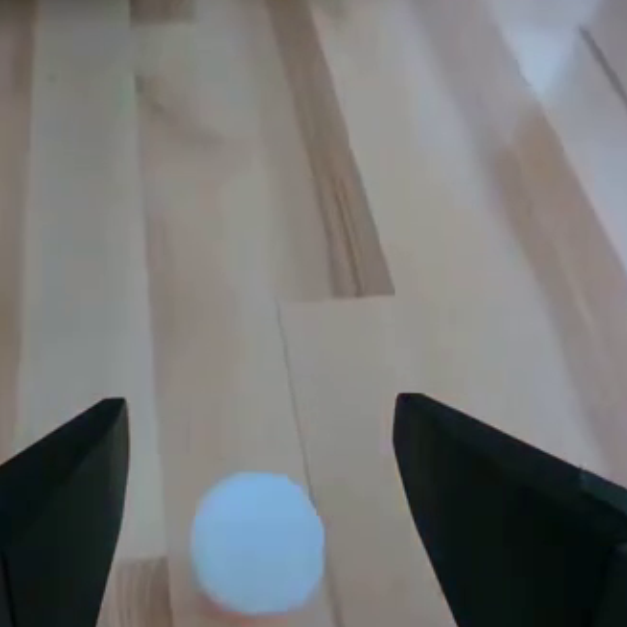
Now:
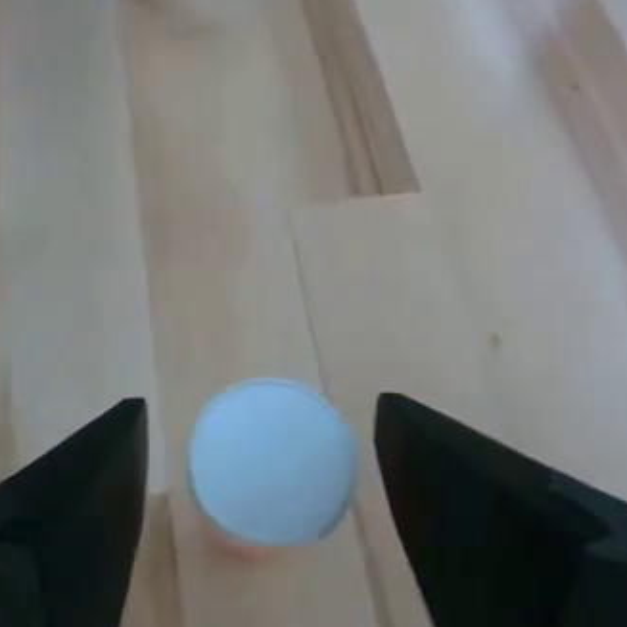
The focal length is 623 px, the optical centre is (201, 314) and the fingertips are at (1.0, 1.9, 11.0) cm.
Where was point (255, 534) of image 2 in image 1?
[244, 601]
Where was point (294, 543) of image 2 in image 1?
[277, 612]
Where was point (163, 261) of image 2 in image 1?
[169, 353]
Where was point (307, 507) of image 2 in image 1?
[291, 578]
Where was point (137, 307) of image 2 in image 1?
[144, 396]
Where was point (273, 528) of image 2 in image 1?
[260, 596]
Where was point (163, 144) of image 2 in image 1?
[171, 243]
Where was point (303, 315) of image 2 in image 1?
[290, 408]
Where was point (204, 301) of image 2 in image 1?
[203, 393]
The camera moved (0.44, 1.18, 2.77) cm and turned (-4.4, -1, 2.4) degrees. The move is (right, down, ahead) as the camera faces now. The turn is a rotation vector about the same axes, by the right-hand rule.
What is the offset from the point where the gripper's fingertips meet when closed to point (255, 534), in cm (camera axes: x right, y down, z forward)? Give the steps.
Same point in image 1: (244, 601)
Lens distortion: small
With the camera's turn undone = (244, 601) rotated by (4.4, 1, -2.4) degrees = (264, 543)
Disparity in x = 264 − 255 = 9 px, too small to triangulate
Depth ≈ 9.7 cm
Right of the camera = (x − centre x) × depth ÷ focal length = (255 − 201) × 9.7 ÷ 623 = 0.8 cm
Down from the camera = (y − centre y) × depth ÷ focal length = (534 − 314) × 9.7 ÷ 623 = 3.4 cm
Offset = (right, down, depth) − fingertips = (0.8, 3.4, 9.7) − (1.0, 1.9, 11.0) = (-0.2, 1.5, -1.3) cm
Between the fingers? maybe
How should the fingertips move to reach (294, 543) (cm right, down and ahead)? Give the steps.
Same point in image 1: (277, 612)
Lens distortion: small
With the camera's turn undone = (277, 612) rotated by (4.4, 1, -2.4) degrees = (296, 552)
Disparity in y = 552 − 543 = 9 px, too small to triangulate
Depth ≈ 9.6 cm
Right of the camera = (x − centre x) × depth ÷ focal length = (294 − 201) × 9.6 ÷ 623 = 1.4 cm
Down from the camera = (y − centre y) × depth ÷ focal length = (543 − 314) × 9.6 ÷ 623 = 3.5 cm
Offset = (right, down, depth) − fingertips = (1.4, 3.5, 9.6) − (1.0, 1.9, 11.0) = (0.4, 1.6, -1.4) cm
Between the fingers? maybe
